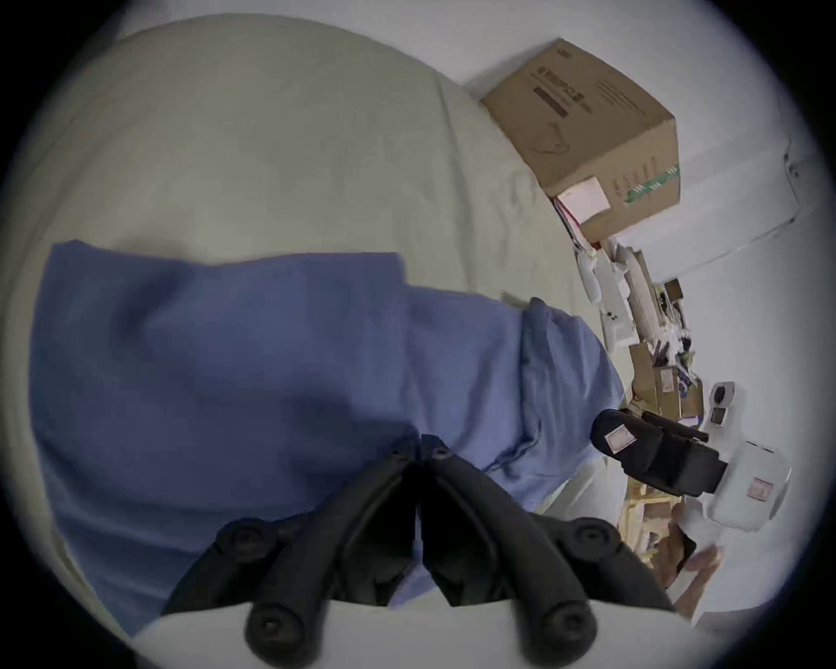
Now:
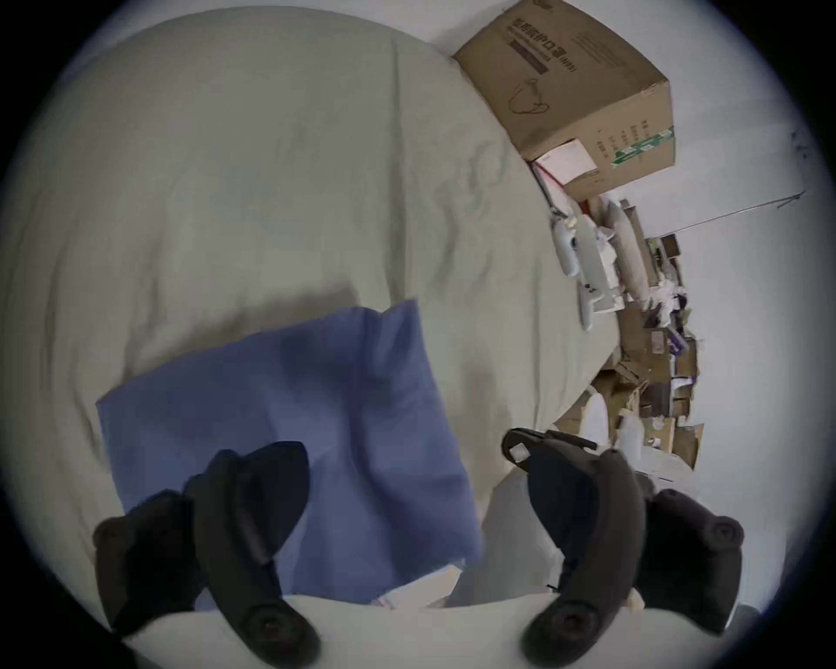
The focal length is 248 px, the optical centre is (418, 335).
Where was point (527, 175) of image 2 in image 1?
[551, 207]
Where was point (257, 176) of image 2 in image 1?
[336, 130]
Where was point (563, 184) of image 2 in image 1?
[580, 224]
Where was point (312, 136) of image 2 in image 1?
[384, 120]
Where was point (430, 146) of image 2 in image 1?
[478, 160]
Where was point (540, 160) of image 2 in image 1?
[561, 196]
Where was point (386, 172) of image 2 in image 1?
[448, 166]
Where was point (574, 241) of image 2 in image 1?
[594, 271]
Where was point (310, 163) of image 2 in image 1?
[384, 137]
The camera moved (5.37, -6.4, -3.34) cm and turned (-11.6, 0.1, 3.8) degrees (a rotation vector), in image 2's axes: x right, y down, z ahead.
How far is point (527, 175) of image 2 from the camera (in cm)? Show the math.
In image 1: (551, 207)
Lens distortion: too large to triangulate
Estimated depth: about 48.5 cm
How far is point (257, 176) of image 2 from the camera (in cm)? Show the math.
In image 1: (336, 130)
Lens distortion: too large to triangulate
Estimated depth: about 15.2 cm
